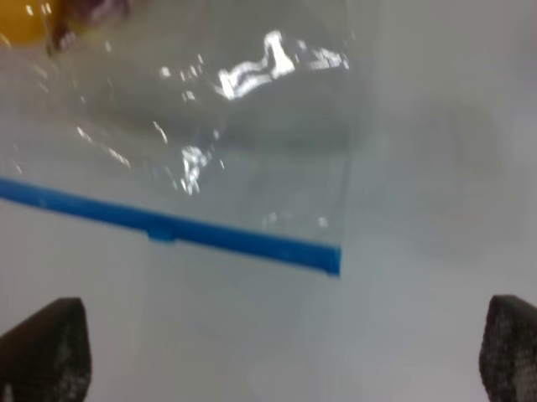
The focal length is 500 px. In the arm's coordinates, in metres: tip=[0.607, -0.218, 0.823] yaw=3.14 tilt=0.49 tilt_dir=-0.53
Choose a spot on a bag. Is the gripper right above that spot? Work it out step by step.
Bag: at (278, 126)
Spot straight below the gripper: (383, 238)
Error right in the picture ≈ -0.050 m
Error up in the picture ≈ 0.048 m
Picture right, in the arm's axes = (cos(yaw), sin(yaw)) = (cos(3.14), sin(3.14)) = (-1.000, 0.002)
Picture up, in the arm's axes = (-sin(yaw), cos(yaw)) = (-0.002, -1.000)
Move = error right × picture right + error up × picture up = -0.050 × (-1.000, 0.002) + 0.048 × (-0.002, -1.000) = (0.050, -0.048) m
Target = tip + move = (0.607, -0.218) + (0.050, -0.048) = (0.657, -0.266) m
Length of the move = √(0.050² + (-0.048)²) = 0.069 m
Lined up (within 0.02 m)? 0.069 ≥ 0.02, so no
